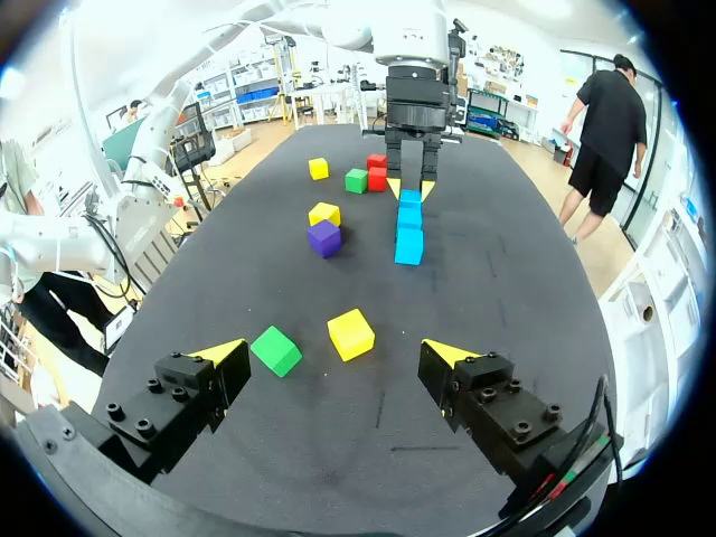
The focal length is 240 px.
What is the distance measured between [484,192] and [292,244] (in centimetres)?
36.3

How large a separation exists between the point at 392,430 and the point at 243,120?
544.0 centimetres

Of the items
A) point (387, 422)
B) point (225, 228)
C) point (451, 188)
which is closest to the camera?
point (387, 422)

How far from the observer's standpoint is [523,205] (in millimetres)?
353

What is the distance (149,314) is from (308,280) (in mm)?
234

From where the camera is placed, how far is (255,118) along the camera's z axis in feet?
13.141

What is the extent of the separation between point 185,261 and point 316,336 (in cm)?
24.2

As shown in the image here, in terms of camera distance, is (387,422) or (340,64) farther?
(340,64)

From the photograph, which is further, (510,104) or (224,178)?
(510,104)

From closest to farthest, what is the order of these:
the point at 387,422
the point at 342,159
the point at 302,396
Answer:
1. the point at 387,422
2. the point at 302,396
3. the point at 342,159

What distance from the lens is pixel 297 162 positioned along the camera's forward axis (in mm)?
496

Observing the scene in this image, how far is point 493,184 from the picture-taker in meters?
0.405

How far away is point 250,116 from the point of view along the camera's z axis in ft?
13.099

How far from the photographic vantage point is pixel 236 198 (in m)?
0.413

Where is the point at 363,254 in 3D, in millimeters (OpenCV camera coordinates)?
(25, -8, 291)

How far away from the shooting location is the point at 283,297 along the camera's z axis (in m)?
0.254

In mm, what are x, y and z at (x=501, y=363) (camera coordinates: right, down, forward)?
(56, 36, 64)

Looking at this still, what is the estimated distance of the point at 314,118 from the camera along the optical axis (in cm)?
319.1

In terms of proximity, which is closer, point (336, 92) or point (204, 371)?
point (204, 371)

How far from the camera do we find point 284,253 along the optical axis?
301 millimetres

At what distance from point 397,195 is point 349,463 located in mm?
330

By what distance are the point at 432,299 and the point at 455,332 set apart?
4.6 cm

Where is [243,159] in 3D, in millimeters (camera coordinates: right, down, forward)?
(-1249, -1276, 2596)
